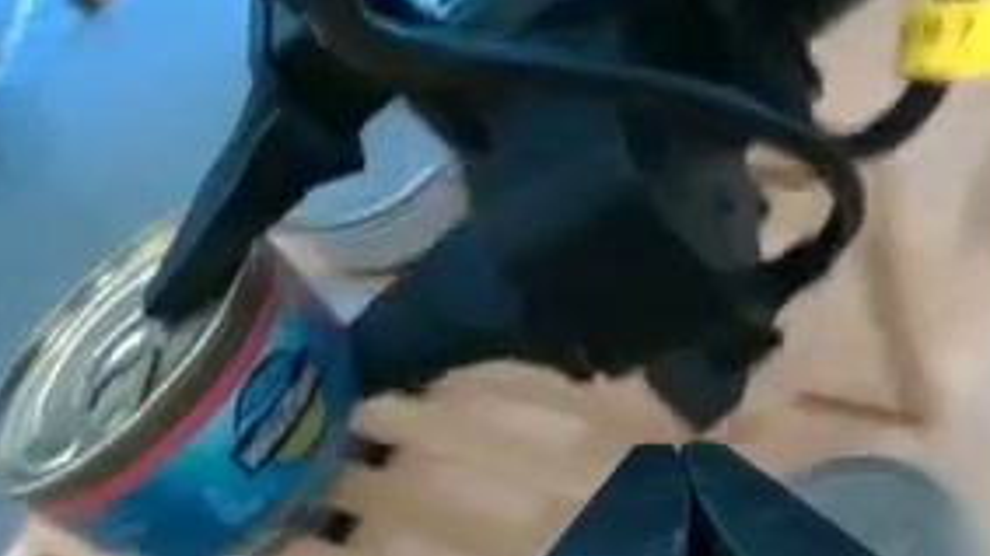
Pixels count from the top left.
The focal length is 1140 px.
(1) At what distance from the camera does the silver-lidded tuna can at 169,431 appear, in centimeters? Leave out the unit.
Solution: 23.5
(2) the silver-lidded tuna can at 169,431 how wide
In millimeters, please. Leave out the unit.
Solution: 79
